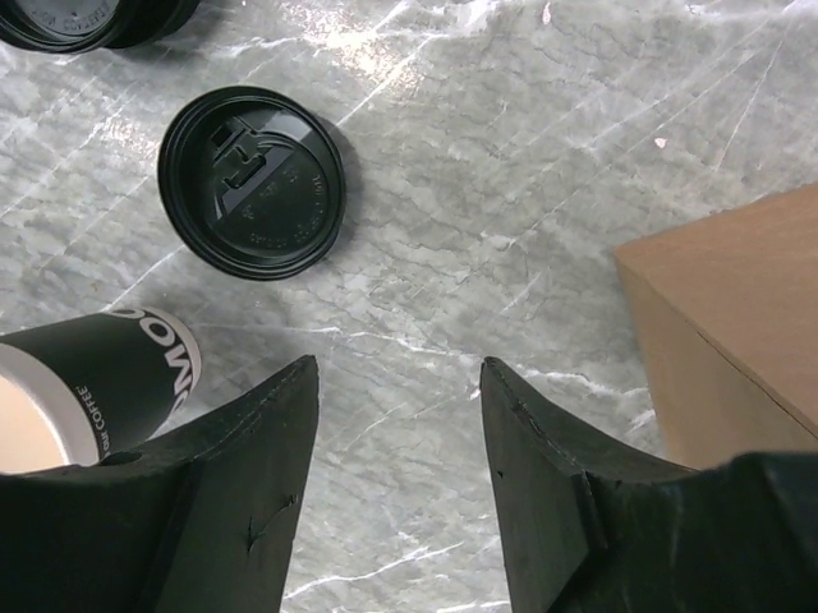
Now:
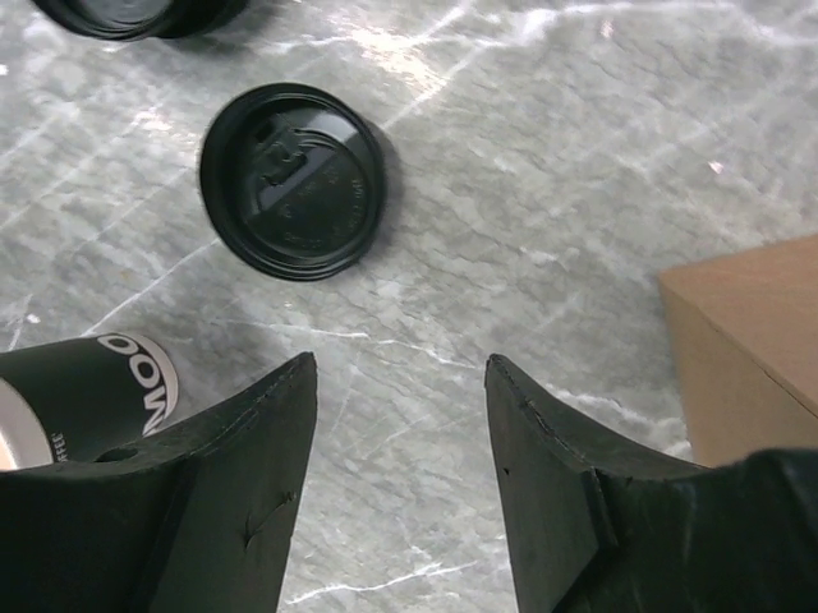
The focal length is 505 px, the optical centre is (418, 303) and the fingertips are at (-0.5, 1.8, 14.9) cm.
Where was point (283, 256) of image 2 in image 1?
[249, 257]
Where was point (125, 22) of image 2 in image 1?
[73, 34]
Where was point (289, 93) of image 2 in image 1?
[242, 96]
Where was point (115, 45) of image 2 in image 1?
[65, 58]
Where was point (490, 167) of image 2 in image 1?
[444, 157]
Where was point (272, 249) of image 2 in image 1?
[239, 251]
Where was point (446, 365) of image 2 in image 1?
[418, 353]
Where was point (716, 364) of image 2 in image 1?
[666, 331]
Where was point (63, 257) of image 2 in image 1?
[31, 273]
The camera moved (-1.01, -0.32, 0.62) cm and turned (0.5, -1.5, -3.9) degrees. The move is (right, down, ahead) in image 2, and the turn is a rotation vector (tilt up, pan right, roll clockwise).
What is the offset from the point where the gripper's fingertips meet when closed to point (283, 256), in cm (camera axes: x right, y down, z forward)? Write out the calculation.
Same point in image 1: (249, 257)
Lens distortion: small
Without the rotation = (249, 257) rotated by (-0.5, 1.5, 3.9) degrees = (267, 251)
Shift in x = 267 - 283 = -16 px
Pixels from centre = 267 - 418 = -151 px
Depth = (focal length * move right - pixels from centre * move ahead) / shift = (505 * (-1.01) - (-151) * 0.62) / (-16) = (-510.05 - (-93.62)) / (-16) = -416.43 / (-16) = 26.0 cm
Right of the camera = (x - centre x) * depth / focal length = (283 - 418) * 26.0 / 505 = -7.0 cm
Down from the camera = (y - centre y) * depth / focal length = (256 - 303) * 26.0 / 505 = -2.4 cm
From the fingertips = (right, down, depth) - fingertips = (-7.0, -2.4, 26.0) - (-0.5, 1.8, 14.9) = (-6.5, -4.2, 11.1) cm
Would closing now pinch that exact spot? no
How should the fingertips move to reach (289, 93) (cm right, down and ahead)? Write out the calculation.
Same point in image 1: (242, 96)
Lens distortion: small
Without the rotation = (242, 96) rotated by (-0.5, 1.5, 3.9) degrees = (271, 92)
Shift in x = 271 - 289 = -18 px
Pixels from centre = 271 - 418 = -147 px
Depth = (focal length * move right - pixels from centre * move ahead) / shift = (505 * (-1.01) - (-147) * 0.62) / (-18) = (-510.05 - (-91.14)) / (-18) = -418.91 / (-18) = 23.3 cm
Right of the camera = (x - centre x) * depth / focal length = (289 - 418) * 23.3 / 505 = -6.0 cm
Down from the camera = (y - centre y) * depth / focal length = (93 - 303) * 23.3 / 505 = -9.7 cm
From the fingertips = (right, down, depth) - fingertips = (-6.0, -9.7, 23.3) - (-0.5, 1.8, 14.9) = (-5.5, -11.5, 8.4) cm
Would closing now pinch that exact spot? no
